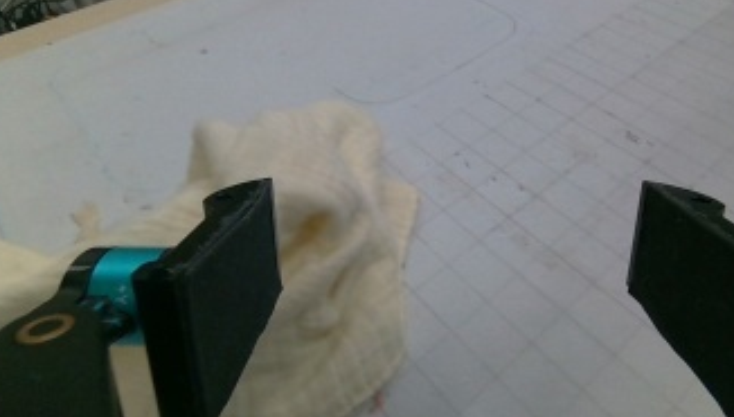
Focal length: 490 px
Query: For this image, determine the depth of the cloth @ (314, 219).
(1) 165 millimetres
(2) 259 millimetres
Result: 1
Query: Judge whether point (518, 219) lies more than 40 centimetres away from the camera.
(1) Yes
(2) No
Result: 2
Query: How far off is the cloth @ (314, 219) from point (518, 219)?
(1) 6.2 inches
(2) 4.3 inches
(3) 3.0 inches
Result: 2
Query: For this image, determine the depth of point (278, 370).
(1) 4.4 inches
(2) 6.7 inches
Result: 2
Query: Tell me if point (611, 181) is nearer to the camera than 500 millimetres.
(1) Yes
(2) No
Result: 1
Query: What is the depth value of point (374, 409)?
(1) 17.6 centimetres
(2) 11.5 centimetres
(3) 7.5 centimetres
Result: 1
